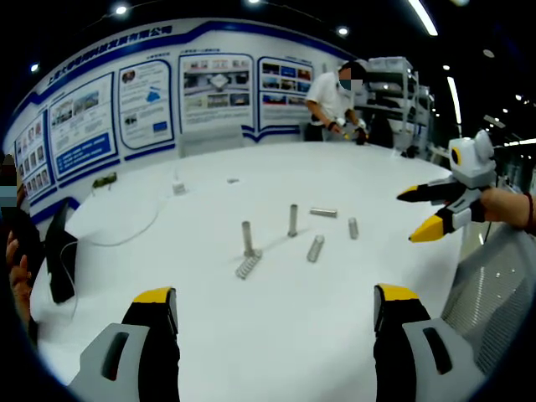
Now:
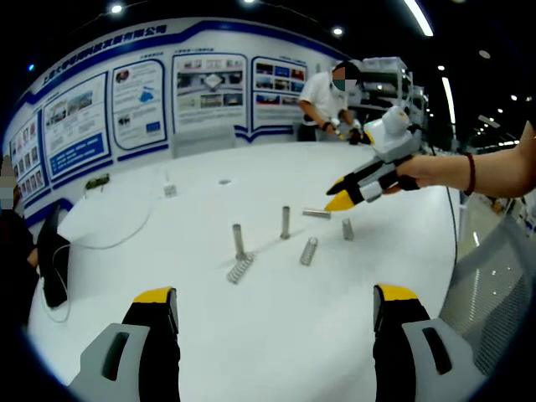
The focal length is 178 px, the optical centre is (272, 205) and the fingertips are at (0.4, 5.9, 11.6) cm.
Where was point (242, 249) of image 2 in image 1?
[250, 246]
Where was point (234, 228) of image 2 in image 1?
[244, 225]
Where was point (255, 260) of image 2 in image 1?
[263, 257]
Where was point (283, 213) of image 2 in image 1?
[291, 211]
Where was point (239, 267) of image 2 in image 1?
[247, 264]
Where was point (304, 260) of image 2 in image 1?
[311, 257]
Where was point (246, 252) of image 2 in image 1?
[255, 249]
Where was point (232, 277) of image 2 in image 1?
[240, 273]
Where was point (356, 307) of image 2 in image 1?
[360, 305]
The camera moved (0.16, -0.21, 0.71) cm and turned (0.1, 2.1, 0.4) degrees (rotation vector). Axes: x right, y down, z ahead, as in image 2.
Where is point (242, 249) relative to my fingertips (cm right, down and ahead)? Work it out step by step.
Same point in image 1: (250, 246)
Lens distortion: small
Corrected for the turn = (250, 246) rotated by (-0.1, -2.1, -0.4) degrees = (244, 247)
Shift in x = 244 - 242 = 2 px, too small to triangulate
Depth by eye ≈ 24.7 cm
Right of the camera ≈ -4.3 cm
Down from the camera ≈ 6.4 cm
From the fingertips = (right, down, depth) - fingertips = (-4.3, 6.4, 24.7) - (0.4, 5.9, 11.6) = (-4.7, 0.5, 13.1) cm
Between the fingers? no
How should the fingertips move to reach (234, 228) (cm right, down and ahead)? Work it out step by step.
Same point in image 1: (244, 225)
Lens distortion: small
Corrected for the turn = (244, 225) rotated by (-0.1, -2.1, -0.4) degrees = (237, 226)
Shift in x = 237 - 234 = 3 px, too small to triangulate
Depth by eye ≈ 22.9 cm
Right of the camera = (x - centre x) * depth / focal length = (234 - 272) * 22.9 / 178 = -4.9 cm
Down from the camera = (y - centre y) * depth / focal length = (228 - 205) * 22.9 / 178 = 3.0 cm
From the fingertips = (right, down, depth) - fingertips = (-4.9, 3.0, 22.9) - (0.4, 5.9, 11.6) = (-5.3, -2.9, 11.3) cm
Between the fingers? no
